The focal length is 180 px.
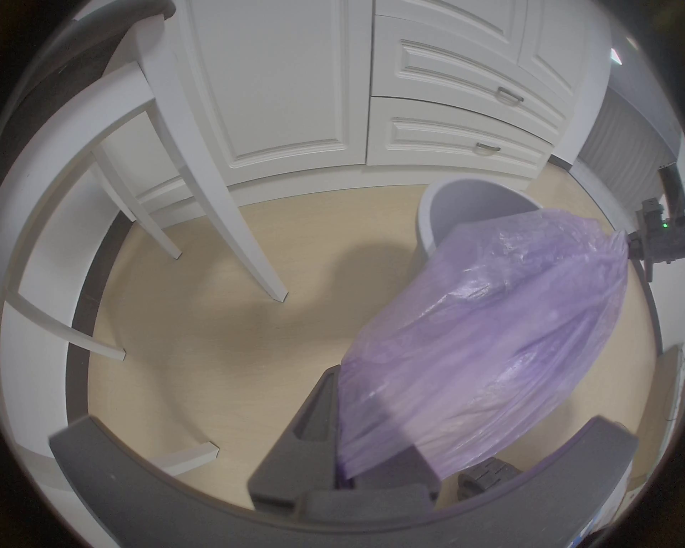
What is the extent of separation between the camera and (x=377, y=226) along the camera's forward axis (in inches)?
17.92

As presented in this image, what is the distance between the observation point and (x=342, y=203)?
19.78 inches

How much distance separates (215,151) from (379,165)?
1.420ft

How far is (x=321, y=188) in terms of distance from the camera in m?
0.519

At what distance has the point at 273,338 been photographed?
0.321 m

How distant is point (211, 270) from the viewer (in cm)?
39.8

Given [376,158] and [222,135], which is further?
[376,158]

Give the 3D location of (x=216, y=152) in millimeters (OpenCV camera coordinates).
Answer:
(-305, -297, 345)

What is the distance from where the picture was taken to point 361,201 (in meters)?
0.507

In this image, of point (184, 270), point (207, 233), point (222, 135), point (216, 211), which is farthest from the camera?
point (207, 233)

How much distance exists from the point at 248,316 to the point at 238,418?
0.637 feet

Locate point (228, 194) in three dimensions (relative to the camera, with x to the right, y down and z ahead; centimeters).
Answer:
(-11.6, -8.2, 16.2)

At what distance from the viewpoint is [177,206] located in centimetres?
44.1

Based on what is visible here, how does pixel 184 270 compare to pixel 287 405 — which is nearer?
pixel 287 405

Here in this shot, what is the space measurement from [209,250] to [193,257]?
0.187 ft

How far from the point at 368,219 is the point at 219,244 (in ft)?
1.330

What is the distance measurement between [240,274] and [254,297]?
7.4 centimetres

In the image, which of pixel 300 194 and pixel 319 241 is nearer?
pixel 319 241

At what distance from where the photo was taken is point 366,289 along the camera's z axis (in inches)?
14.54

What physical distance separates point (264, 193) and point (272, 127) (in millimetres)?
200

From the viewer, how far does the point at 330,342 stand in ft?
1.041

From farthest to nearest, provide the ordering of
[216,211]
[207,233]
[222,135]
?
[207,233] → [222,135] → [216,211]

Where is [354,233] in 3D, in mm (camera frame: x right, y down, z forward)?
(31, -101, 446)
